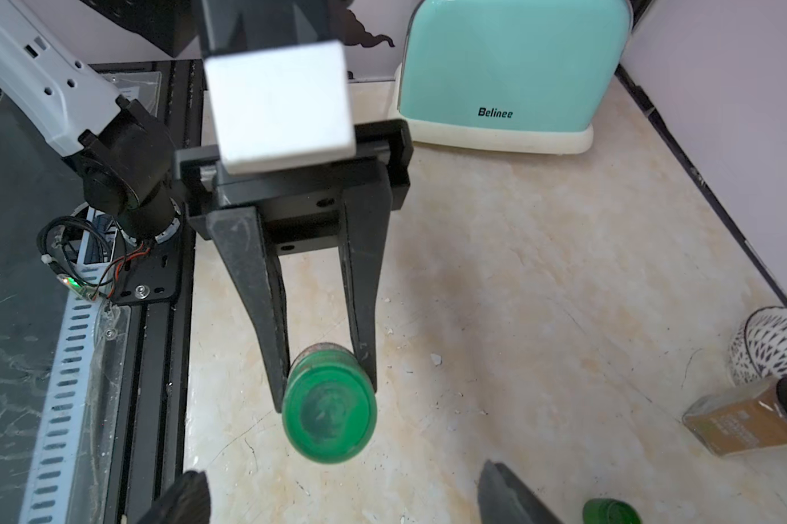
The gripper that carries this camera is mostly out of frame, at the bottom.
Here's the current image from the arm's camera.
[request] How far is the green lid at (330, 412) in front of your fingers, counting only the gripper's forward direction?
[reply] About 37mm
[request] side-to-side offset of the green lid at (330, 412) from fingertips
[reply] Left by 5mm
